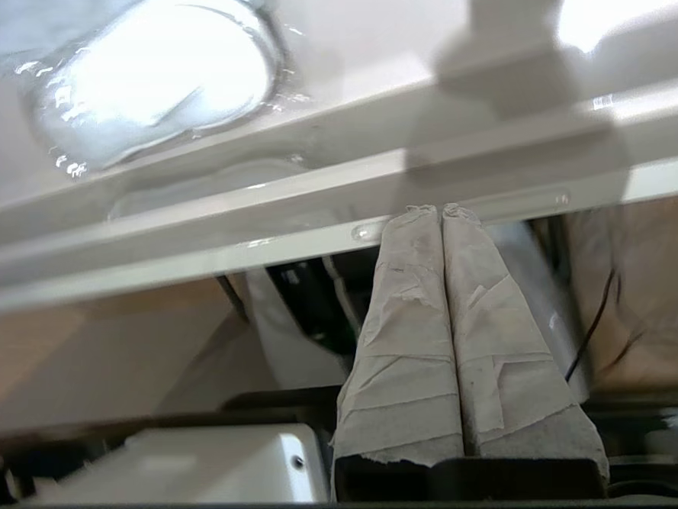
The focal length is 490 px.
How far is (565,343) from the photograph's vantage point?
691 mm

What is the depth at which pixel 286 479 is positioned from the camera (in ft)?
1.259

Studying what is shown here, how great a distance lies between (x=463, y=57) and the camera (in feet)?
1.319

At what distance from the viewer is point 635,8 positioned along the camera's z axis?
0.338 metres

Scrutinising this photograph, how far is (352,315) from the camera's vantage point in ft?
2.716

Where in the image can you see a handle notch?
[516,201]

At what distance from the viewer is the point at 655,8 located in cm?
33.4

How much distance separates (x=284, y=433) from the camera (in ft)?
1.302

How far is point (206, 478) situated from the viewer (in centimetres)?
35.8
